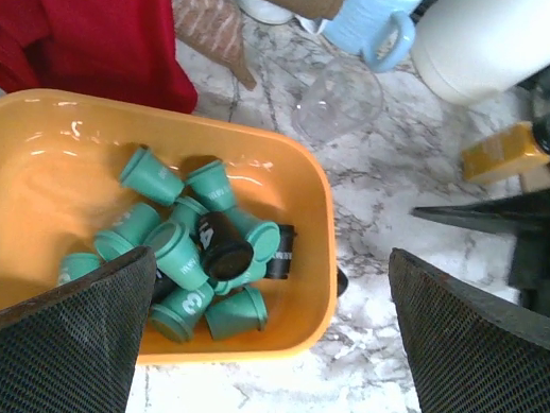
From the viewpoint of this photo, the surface at <530, 98> is 59.7 centimetres away.
The 3D distance between the surface at <70, 3> and the surface at <257, 364> comes to 29.3 centimetres.
Comparing the surface at <87, 101> with the surface at <294, 42>, the object at greater depth is the surface at <294, 42>.
